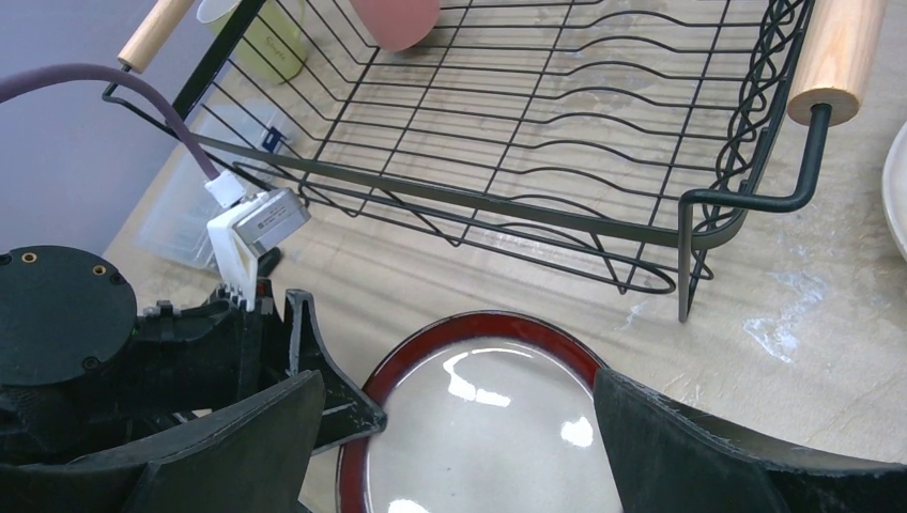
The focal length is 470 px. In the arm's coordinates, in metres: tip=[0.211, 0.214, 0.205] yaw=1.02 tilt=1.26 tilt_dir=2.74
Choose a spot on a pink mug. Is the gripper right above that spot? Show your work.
Pink mug: pixel (401, 24)
Spot straight below the gripper: (571, 439)
Offset right in the picture ≈ -0.116 m
Offset up in the picture ≈ 0.410 m
Picture right, in the arm's axes = (cos(yaw), sin(yaw)) = (cos(1.02), sin(1.02)) = (0.523, 0.852)
Picture up, in the arm's axes = (-sin(yaw), cos(yaw)) = (-0.852, 0.523)
Move = offset right × picture right + offset up × picture up = -0.116 × (0.523, 0.852) + 0.410 × (-0.852, 0.523) = (-0.410, 0.116) m
Target = tip + move = (0.211, 0.214) + (-0.410, 0.116) = (-0.199, 0.330) m
Length of the move = √((-0.410)² + 0.116²) = 0.426 m
Lined up (within 0.02 m)? 0.426 ≥ 0.02, so no
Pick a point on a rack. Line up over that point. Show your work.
Rack: pixel (555, 139)
Spot straight below the gripper: (571, 439)
Offset right in the picture ≈ 0.015 m, after correcting for the viewing angle (in raw pixels, the point is left of the landing spot)
Offset up in the picture ≈ 0.244 m
Picture right, in the arm's axes = (cos(yaw), sin(yaw)) = (cos(1.02), sin(1.02)) = (0.523, 0.852)
Picture up, in the arm's axes = (-sin(yaw), cos(yaw)) = (-0.852, 0.523)
Move = offset right × picture right + offset up × picture up = 0.015 × (0.523, 0.852) + 0.244 × (-0.852, 0.523) = (-0.200, 0.140) m
Target = tip + move = (0.211, 0.214) + (-0.200, 0.140) = (0.011, 0.354) m
Length of the move = √((-0.200)² + 0.140²) = 0.244 m
Already lined up (within 0.02 m)? 0.244 ≥ 0.02, so no
